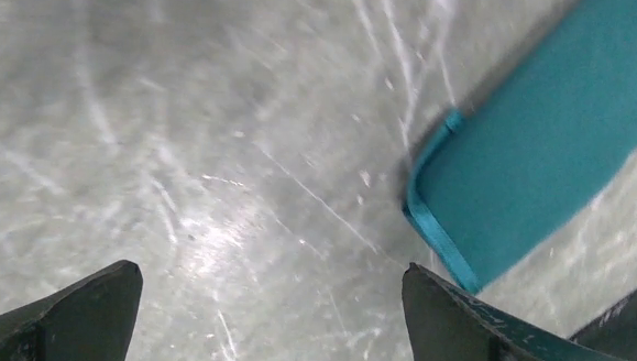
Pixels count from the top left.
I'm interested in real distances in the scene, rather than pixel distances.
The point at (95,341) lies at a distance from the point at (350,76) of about 170mm.
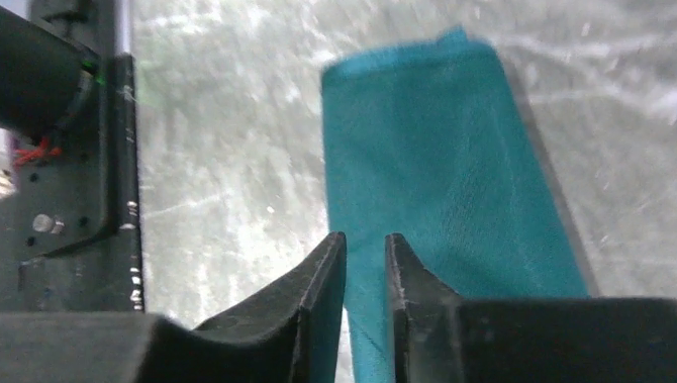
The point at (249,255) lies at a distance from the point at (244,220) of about 18mm.
